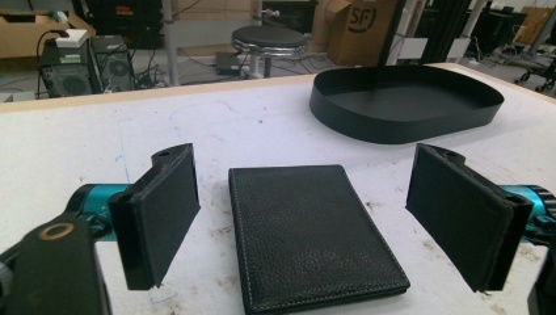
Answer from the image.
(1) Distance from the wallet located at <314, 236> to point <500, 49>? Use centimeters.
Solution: They're about 441.2 cm apart.
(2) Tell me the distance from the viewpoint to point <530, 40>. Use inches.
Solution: Estimated at 132.7 in.
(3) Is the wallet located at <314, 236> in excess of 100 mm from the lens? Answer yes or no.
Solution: Yes
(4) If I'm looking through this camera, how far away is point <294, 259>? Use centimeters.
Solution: 17.2 cm or so.
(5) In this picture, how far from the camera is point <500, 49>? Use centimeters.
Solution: About 342.3 cm from the camera.
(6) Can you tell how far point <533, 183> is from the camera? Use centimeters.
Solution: 28.6 cm from the camera.
